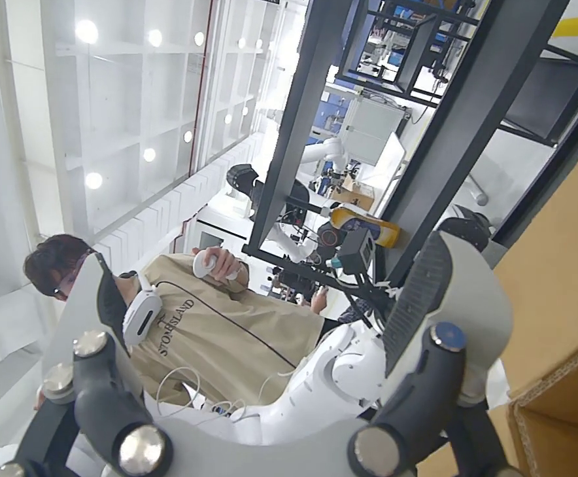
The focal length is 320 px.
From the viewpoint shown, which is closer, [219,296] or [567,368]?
[567,368]

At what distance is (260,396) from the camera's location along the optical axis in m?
0.815

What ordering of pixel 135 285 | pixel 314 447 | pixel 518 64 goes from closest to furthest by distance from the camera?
pixel 314 447, pixel 518 64, pixel 135 285

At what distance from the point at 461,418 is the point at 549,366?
172mm

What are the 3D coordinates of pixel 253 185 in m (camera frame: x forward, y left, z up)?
(1.772, 0.217, 0.279)

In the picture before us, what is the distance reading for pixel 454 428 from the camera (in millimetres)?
82

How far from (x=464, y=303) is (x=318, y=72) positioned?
636 mm

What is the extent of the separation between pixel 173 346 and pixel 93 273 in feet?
2.799

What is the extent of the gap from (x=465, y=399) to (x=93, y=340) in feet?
0.306

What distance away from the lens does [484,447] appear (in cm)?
7.5

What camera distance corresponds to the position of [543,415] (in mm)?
211

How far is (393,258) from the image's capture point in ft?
2.477

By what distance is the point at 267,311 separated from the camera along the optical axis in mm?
951

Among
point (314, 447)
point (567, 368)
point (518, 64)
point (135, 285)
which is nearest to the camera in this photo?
point (314, 447)

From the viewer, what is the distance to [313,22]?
50.0 cm

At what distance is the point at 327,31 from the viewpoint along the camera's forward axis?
1.780 ft

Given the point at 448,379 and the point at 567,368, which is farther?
the point at 567,368

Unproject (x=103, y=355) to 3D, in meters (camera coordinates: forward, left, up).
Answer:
(0.074, 0.045, -0.028)

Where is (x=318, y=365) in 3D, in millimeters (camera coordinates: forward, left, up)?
(474, -40, -188)

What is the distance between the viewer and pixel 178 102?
4.825 metres

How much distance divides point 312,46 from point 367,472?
0.590 metres

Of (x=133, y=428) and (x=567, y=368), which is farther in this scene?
(x=567, y=368)
